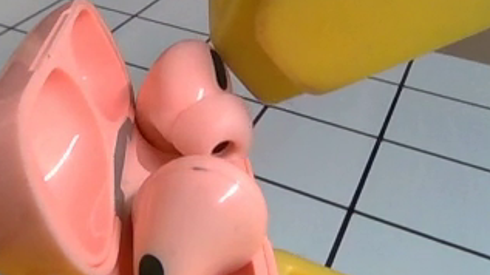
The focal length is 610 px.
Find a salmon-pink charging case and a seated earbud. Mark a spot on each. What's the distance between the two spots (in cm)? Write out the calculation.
Salmon-pink charging case: at (50, 159), depth: about 6.5 cm
Seated earbud: at (198, 210), depth: about 6.6 cm
Gap across the image: about 1.7 cm
Depth gap = 6.6 - 6.5 = 0.1 cm
Distance = sqrt(gap across the image^2 + depth gap^2) = sqrt(1.7^2 + 0.1^2) = 1.7 cm
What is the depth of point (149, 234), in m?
0.067
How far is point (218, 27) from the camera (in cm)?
10.6
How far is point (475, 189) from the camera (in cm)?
45.9
